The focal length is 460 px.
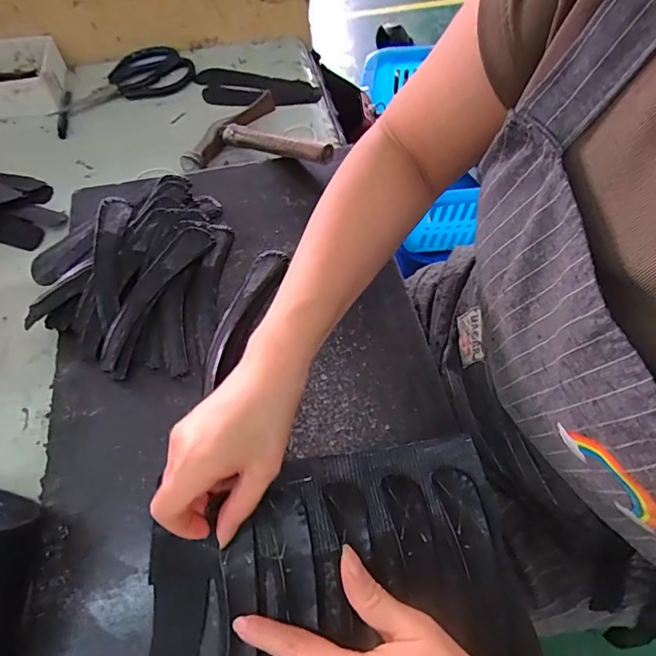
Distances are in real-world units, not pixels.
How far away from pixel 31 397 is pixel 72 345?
0.201ft

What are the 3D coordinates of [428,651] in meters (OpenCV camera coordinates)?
(0.051, 0.165, 0.237)

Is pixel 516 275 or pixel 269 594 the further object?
pixel 269 594

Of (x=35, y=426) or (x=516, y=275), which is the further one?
(x=35, y=426)

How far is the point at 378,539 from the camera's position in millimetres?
304

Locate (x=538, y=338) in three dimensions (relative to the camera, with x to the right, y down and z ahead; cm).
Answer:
(11.5, 0.6, 25.3)

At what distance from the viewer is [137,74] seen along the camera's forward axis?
1.987 feet

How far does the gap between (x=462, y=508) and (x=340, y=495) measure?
8.1 centimetres

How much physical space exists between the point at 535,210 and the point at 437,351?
244 millimetres

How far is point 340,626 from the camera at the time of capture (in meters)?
0.281

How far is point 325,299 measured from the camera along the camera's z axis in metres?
0.308

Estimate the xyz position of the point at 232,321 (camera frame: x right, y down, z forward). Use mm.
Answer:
(-80, -6, 388)

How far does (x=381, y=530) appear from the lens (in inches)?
12.06

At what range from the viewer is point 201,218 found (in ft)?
1.417

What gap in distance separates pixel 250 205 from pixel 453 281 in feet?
0.732

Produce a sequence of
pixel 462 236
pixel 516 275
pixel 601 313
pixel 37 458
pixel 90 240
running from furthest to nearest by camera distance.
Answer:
pixel 462 236 > pixel 90 240 > pixel 37 458 > pixel 516 275 > pixel 601 313

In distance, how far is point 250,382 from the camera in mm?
286

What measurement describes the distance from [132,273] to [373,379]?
22.4 cm

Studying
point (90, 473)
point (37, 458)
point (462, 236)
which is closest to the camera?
point (90, 473)

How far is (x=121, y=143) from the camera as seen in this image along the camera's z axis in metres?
0.560

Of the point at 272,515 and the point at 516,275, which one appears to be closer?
the point at 516,275

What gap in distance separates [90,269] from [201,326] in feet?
0.350

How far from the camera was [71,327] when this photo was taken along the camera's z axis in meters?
0.386
